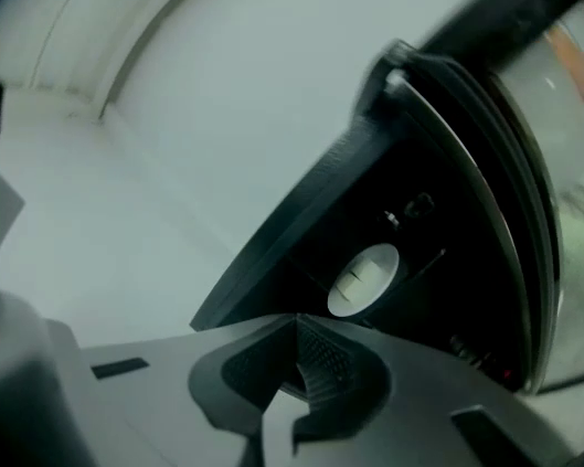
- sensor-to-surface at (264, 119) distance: 21.9 in
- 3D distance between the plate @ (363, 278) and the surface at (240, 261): 7.3 in
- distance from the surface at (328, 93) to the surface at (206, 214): 26.9 in
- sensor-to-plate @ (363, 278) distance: 9.4 in
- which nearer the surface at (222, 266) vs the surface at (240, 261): the surface at (240, 261)
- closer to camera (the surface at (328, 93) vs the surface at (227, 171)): the surface at (328, 93)
